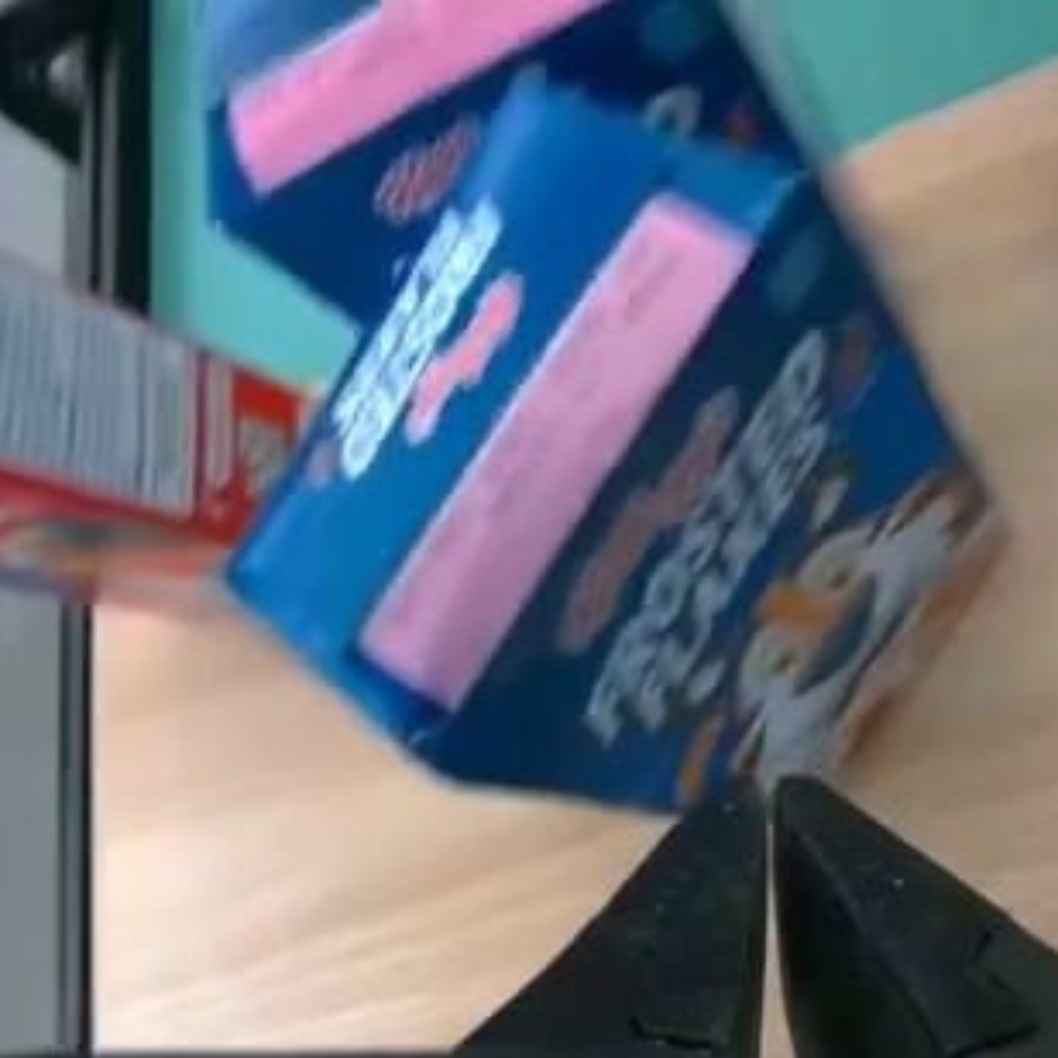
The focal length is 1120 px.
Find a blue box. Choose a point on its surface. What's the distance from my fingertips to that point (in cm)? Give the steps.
Where the fingertips would meet: at (769, 823), depth: about 11.0 cm
Blue box: at (623, 547), depth: about 11.7 cm
Ahead = object depth - fingertip depth = 11.7 - 11.0 = 0.7 cm
Right of the fingertips: about -1.5 cm
Down from the fingertips: about -2.8 cm
Straight-line distance = sqrt(ahead^2 + right^2 + down^2) = sqrt(0.7^2 + (-1.5)^2 + (-2.8)^2) = 3.3 cm
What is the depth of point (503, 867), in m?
0.247
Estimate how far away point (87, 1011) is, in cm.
32.3
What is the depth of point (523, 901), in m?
0.242
